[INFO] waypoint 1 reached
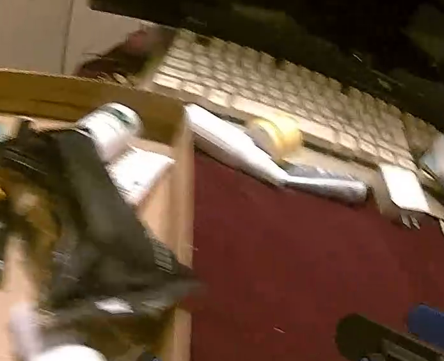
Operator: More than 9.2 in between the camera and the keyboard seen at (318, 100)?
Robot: Yes.
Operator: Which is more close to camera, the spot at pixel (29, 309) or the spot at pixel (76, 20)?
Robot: The spot at pixel (29, 309) is nearer the lens.
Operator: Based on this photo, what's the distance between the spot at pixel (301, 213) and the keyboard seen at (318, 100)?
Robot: The distance is about 6.4 in.
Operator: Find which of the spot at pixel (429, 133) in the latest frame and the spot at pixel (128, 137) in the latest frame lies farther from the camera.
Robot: The spot at pixel (429, 133) in the latest frame is further.
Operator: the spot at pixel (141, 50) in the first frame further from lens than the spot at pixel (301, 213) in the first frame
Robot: Yes.
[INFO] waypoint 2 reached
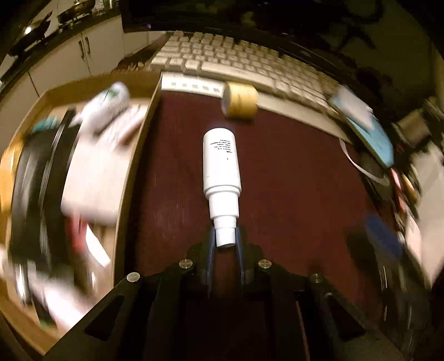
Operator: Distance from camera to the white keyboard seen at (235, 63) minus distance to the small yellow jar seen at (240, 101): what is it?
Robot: The gap is 1.5 in.
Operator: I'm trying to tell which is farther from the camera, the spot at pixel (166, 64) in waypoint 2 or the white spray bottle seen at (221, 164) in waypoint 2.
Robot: The farther one is the spot at pixel (166, 64) in waypoint 2.
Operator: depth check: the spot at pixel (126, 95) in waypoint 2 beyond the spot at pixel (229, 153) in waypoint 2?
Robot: Yes.
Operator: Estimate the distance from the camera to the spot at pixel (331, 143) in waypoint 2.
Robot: It's 8.4 in away.
